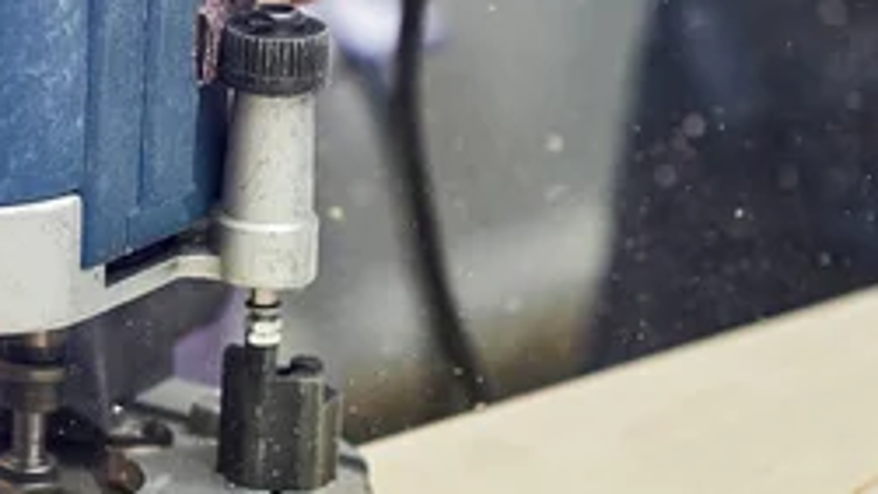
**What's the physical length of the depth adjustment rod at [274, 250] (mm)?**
My estimate is 127mm.

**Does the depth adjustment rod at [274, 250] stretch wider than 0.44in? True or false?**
true

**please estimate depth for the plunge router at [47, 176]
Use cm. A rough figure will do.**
117cm, roughly.

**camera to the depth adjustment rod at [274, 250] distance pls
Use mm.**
Its depth is about 1224mm.

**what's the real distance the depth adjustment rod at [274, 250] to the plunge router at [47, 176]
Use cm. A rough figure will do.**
Close to 8cm.

